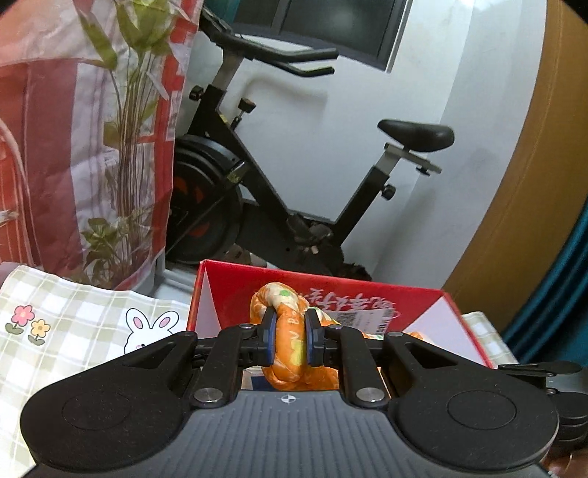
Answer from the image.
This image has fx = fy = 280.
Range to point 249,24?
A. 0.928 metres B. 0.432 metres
A
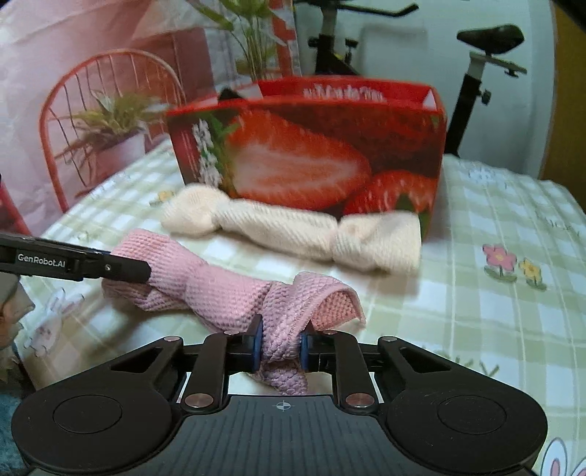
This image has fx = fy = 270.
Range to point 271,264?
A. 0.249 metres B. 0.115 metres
A
